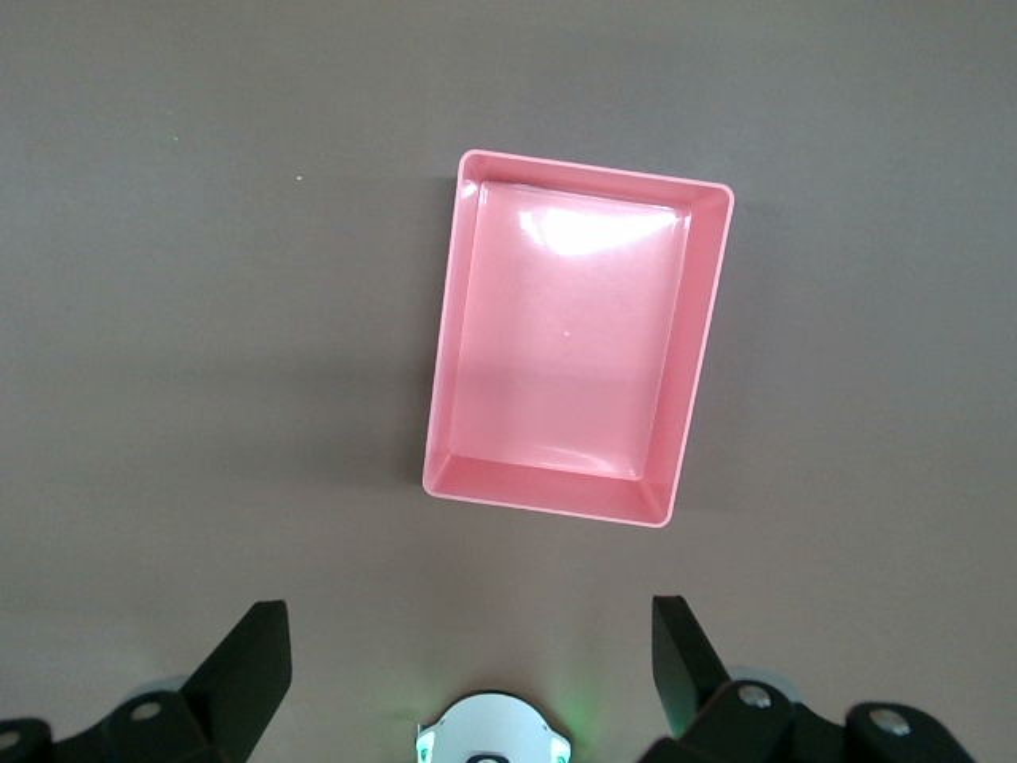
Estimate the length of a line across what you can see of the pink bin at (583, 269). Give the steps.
Real size ≈ 32.8 cm
Edge pixels: (550, 511), (598, 167)
Size in pixels = √((598 - 550)² + (511 - 167)²) = 347 px
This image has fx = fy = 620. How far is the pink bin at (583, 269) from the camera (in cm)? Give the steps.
Distance = focal length · real size / size in pixels = 620 · 32.8 / 347 = 58.6 cm
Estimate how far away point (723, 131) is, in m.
0.608
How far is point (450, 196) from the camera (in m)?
0.633
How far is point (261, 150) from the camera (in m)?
0.631
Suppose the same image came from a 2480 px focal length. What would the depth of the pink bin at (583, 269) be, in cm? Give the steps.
Distance = focal length · real size / size in pixels = 2480 · 32.8 / 347 = 234.4 cm
